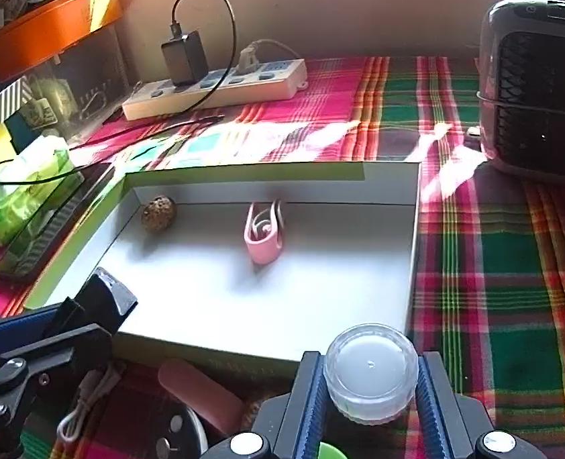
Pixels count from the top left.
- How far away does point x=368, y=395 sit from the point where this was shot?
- ~10.3 cm
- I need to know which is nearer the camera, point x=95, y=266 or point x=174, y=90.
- point x=95, y=266
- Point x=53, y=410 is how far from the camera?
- ~21.6 cm
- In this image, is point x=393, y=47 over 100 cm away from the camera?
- no
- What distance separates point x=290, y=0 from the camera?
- ~54.6 cm
